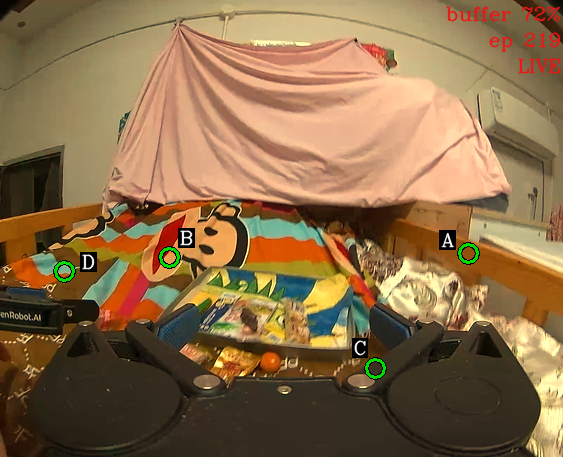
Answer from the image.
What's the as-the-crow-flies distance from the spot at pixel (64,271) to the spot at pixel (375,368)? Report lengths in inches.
26.0
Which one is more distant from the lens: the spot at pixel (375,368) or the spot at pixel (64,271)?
spot at pixel (64,271)
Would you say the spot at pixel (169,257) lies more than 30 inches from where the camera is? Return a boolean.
False
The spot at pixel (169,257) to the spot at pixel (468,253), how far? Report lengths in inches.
28.2
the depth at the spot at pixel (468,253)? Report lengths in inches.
17.4
